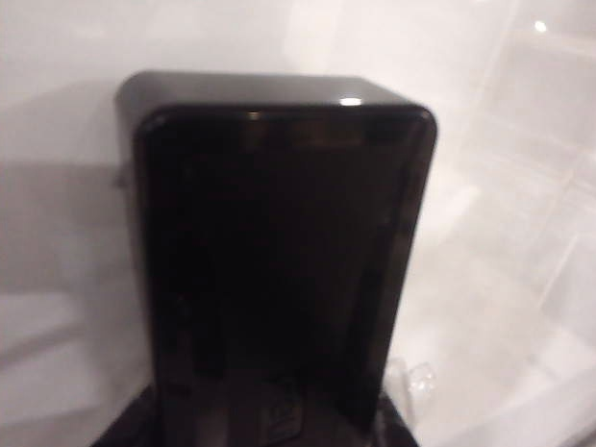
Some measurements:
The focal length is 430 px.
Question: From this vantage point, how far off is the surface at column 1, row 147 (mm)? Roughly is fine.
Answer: 77 millimeters

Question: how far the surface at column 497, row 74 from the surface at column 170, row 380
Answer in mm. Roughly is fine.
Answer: 124 millimeters

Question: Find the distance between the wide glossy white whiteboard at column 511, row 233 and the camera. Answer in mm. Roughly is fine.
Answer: 186 millimeters

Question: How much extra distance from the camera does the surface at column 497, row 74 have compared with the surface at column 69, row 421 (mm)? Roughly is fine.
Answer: 22 millimeters

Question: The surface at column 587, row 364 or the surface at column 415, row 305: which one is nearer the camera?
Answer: the surface at column 415, row 305

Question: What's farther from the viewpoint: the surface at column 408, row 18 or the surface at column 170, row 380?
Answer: the surface at column 408, row 18

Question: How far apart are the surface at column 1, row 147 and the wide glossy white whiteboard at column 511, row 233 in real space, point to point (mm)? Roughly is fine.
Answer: 180 millimeters

